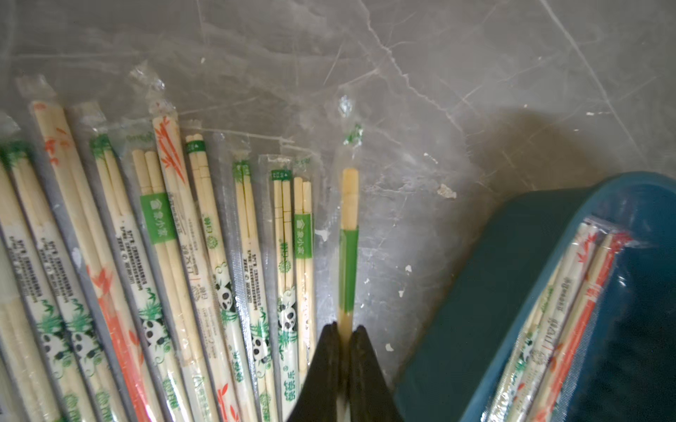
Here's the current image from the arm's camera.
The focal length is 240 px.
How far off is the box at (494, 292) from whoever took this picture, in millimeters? 130 millimetres.
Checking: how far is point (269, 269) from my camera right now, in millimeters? 152 millimetres.
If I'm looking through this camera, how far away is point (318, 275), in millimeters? 157 millimetres.
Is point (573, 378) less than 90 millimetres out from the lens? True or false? False.
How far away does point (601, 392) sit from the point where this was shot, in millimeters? 175 millimetres.
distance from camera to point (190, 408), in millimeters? 147 millimetres.
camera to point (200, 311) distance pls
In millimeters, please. 143 millimetres.
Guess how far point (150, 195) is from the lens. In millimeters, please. 138 millimetres.
